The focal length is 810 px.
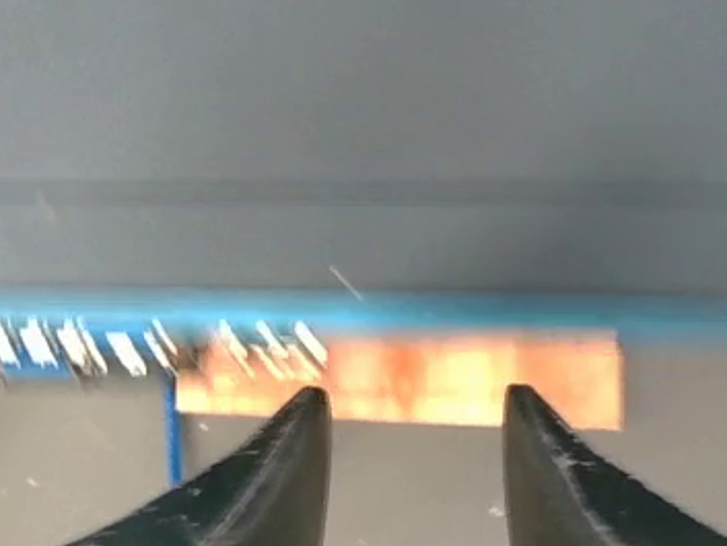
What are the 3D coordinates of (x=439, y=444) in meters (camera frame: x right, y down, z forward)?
(0.039, 0.086, 0.402)

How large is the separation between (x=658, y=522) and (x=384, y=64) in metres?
0.07

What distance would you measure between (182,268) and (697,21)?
8.2 cm

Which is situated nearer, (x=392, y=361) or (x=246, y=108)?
(x=246, y=108)

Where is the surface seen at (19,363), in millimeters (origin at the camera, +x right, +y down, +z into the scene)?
(-54, 14, 132)

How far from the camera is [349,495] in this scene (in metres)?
0.40

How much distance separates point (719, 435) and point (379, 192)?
0.34 meters

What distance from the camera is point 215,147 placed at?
0.396 ft

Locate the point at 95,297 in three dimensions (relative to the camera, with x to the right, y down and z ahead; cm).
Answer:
(-3.9, 0.4, 12.2)

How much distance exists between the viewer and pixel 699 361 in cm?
39.4

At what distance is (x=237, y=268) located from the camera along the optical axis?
119mm

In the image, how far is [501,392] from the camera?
0.40 meters

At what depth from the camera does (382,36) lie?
0.388ft

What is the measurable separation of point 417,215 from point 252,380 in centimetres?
30.7

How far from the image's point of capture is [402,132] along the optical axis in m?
0.12

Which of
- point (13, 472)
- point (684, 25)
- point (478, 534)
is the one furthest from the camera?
point (13, 472)

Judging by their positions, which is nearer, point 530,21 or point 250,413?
point 530,21

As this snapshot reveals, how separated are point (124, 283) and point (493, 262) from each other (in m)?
0.05

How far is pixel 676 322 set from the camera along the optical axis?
0.358ft

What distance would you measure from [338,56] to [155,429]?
33.7 centimetres

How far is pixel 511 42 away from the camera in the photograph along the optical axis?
0.12m

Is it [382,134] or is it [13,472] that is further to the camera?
[13,472]

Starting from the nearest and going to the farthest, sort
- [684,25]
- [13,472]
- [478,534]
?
[684,25], [478,534], [13,472]
